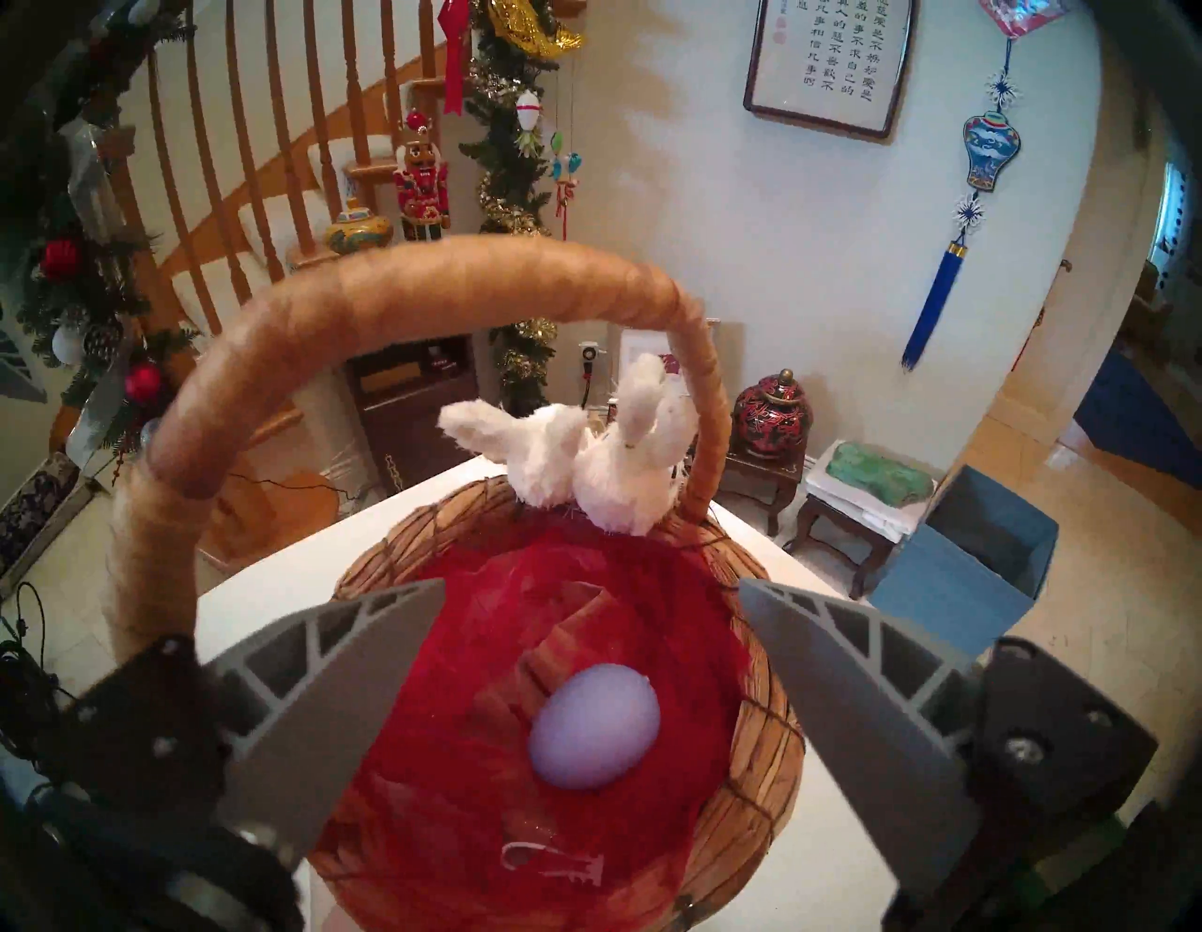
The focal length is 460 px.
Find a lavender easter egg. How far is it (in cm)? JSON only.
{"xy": [594, 725], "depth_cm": 15.5}
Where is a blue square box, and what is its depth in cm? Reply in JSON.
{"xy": [962, 586], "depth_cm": 97.7}
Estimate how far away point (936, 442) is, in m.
1.189
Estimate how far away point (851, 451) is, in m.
1.231
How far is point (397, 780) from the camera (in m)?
0.149
